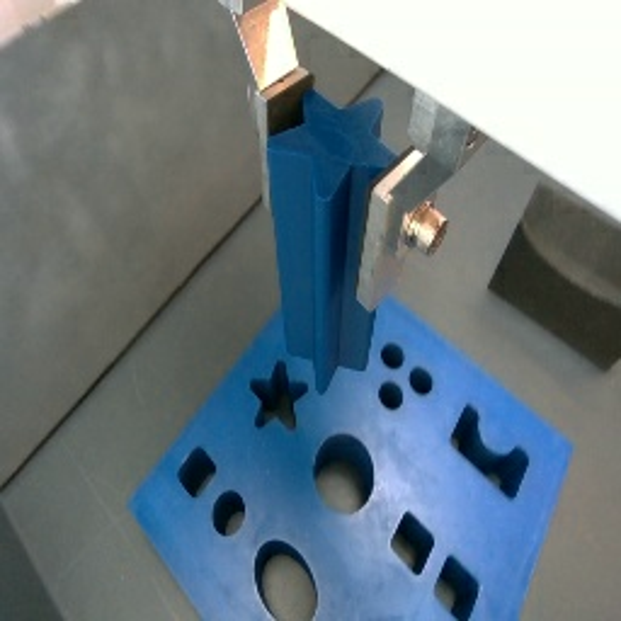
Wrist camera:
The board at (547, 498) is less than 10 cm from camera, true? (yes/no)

no

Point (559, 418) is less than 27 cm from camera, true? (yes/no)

no

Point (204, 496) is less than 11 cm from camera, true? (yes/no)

no

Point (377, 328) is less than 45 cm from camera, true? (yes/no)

yes

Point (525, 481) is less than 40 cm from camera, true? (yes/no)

yes

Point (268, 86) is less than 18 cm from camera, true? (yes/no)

yes

